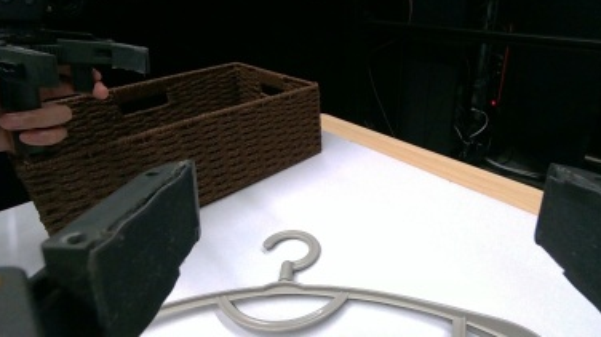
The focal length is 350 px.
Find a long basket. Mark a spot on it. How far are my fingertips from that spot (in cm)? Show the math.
Where the fingertips would meet: at (359, 165), depth ≈ 11.2 cm
Long basket: at (194, 125), depth ≈ 42.8 cm
Forward = object depth − fingertip depth = 42.8 − 11.2 = 31.6 cm
Right of the fingertips ≈ -17.8 cm
Down from the fingertips ≈ -3.1 cm
Total distance = √(forward² + right² + down²) = √(31.6² + (-17.8)² + (-3.1)²) = 36.4 cm
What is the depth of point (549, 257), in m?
0.361
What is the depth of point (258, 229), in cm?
42.7
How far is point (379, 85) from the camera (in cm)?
164.3
